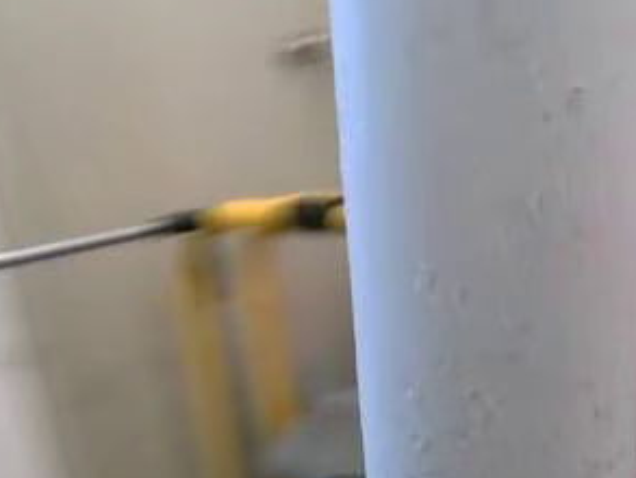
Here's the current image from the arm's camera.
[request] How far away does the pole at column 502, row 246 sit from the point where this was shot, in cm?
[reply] It's roughly 5.9 cm from the lens.
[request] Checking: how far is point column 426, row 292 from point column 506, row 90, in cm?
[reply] I get 1.5 cm.
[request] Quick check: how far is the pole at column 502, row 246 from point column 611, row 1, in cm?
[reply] I'd say 1.8 cm.
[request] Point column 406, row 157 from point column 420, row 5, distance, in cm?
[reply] approx 1.0 cm
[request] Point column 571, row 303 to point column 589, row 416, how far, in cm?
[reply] ~0.9 cm
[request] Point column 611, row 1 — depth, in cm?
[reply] 6.0 cm.
